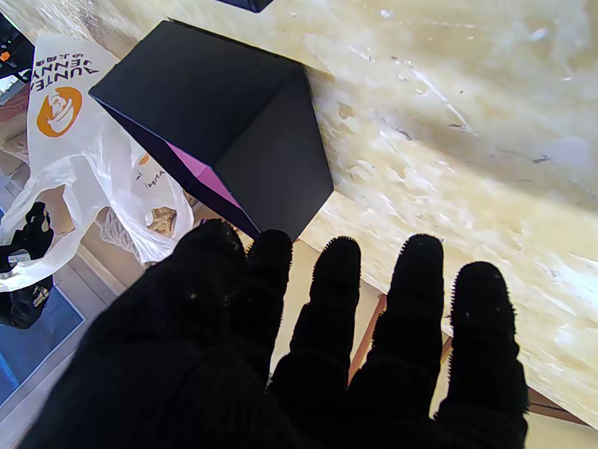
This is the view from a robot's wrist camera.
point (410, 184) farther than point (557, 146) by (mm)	85
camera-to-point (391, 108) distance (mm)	177
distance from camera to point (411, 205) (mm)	241
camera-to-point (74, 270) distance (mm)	604
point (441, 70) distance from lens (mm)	139
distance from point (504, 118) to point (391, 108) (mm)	53
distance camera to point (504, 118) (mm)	140
